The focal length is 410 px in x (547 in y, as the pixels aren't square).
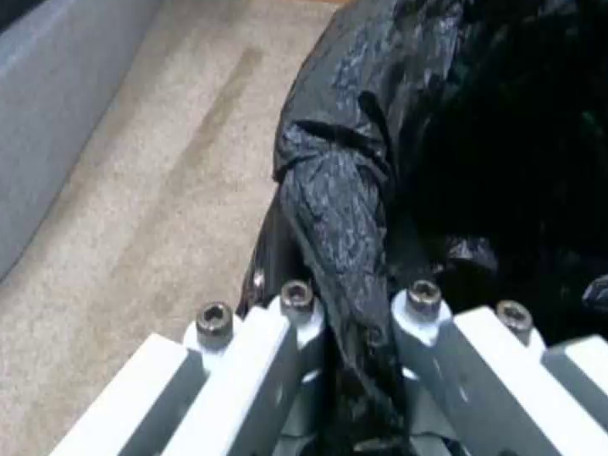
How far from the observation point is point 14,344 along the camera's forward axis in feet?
1.539

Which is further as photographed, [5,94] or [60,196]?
[60,196]

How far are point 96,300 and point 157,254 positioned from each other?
0.271 ft

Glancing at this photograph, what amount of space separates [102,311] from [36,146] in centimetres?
20.3

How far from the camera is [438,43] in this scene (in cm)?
15.2

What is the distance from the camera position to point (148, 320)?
489mm

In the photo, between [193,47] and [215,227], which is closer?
[215,227]

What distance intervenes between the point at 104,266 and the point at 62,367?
0.362ft

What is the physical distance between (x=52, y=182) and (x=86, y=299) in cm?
16.9

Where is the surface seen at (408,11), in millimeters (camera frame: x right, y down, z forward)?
(38, -59, 147)

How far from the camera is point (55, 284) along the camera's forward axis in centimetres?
51.4

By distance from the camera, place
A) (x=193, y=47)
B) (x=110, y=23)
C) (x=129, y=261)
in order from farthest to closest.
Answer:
(x=193, y=47) > (x=110, y=23) > (x=129, y=261)

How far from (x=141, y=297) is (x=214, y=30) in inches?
20.84

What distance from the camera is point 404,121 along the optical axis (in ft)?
0.482

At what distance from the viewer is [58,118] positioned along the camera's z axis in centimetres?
58.0

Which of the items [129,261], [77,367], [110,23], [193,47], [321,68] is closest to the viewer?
[321,68]

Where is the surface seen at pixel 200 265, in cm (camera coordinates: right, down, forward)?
(-13.3, 3.5, 53.3)

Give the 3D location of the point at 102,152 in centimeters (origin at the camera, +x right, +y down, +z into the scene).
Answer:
(-32.4, -9.1, 65.3)

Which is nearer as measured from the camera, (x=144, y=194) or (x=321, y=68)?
(x=321, y=68)

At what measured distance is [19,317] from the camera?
1.602ft

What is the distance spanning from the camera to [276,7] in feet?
3.059

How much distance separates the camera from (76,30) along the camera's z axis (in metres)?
0.600

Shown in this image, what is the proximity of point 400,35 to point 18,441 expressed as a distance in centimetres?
46.7
